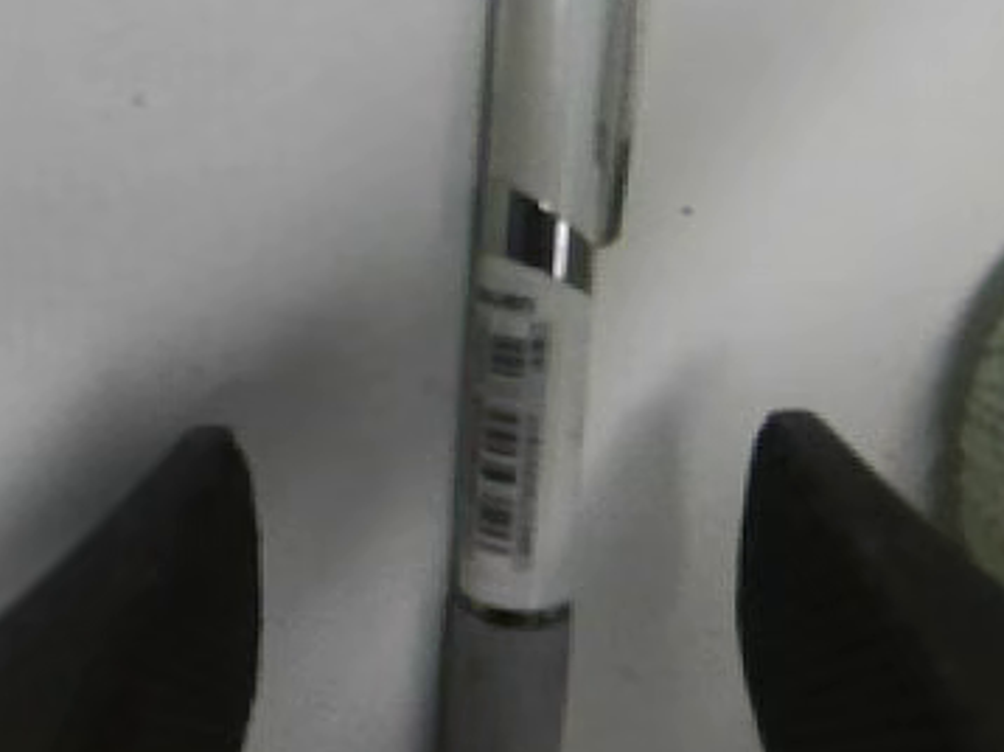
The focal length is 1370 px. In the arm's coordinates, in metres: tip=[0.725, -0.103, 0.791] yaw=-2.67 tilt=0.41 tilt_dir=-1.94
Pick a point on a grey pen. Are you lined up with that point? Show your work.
Grey pen: at (548, 352)
Going straight down, the gripper lands at: (472, 493)
Error right in the image ≈ 0.007 m
Error up in the image ≈ 0.013 m
Image right, in the arm's axes = (cos(yaw), sin(yaw)) = (cos(-2.67), sin(-2.67)) = (-0.891, -0.454)
Image up, in the arm's axes = (-sin(yaw), cos(yaw)) = (0.454, -0.891)
Move = error right * image right + error up * image up = 0.007 * (-0.891, -0.454) + 0.013 * (0.454, -0.891) = (0.000, -0.015) m
Target = tip + move = (0.725, -0.103) + (0.000, -0.015) = (0.725, -0.118) m
Length of the move = sqrt(0.000^2 + (-0.015)^2) = 0.015 m
Lined up (within 0.02 m)? 0.015 < 0.02, so yes
